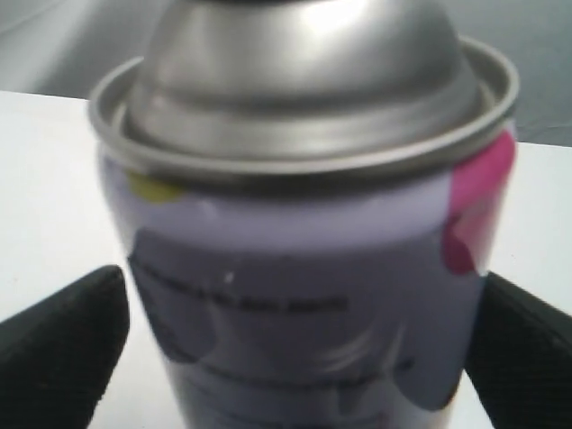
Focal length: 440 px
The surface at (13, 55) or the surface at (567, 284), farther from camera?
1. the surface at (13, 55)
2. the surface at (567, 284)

1

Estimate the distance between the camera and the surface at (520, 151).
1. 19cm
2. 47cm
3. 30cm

3

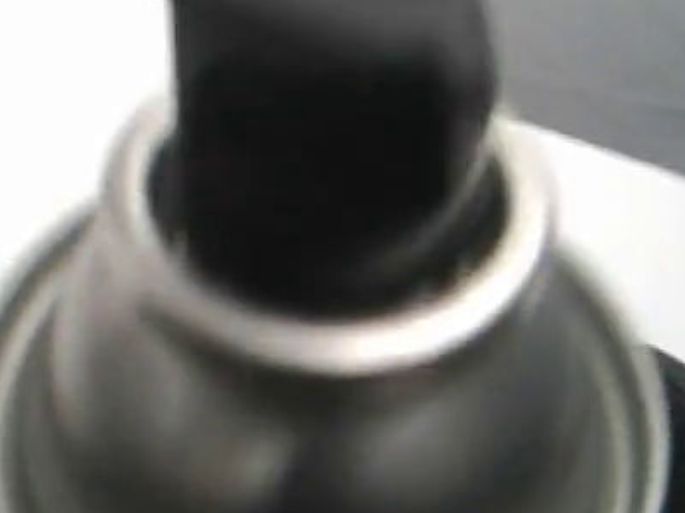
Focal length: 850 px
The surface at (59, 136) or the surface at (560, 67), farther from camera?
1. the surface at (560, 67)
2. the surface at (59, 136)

1

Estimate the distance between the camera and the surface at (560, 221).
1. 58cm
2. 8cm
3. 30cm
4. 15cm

3

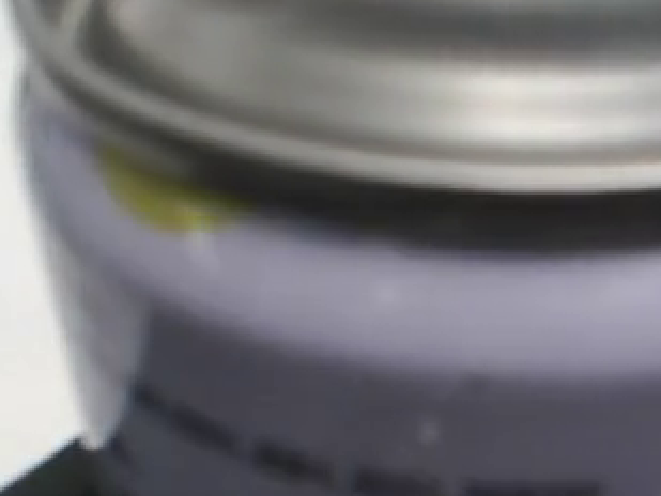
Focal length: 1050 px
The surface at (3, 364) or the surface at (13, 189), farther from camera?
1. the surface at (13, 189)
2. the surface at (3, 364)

1

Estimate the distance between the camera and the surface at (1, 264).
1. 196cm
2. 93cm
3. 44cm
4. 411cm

3

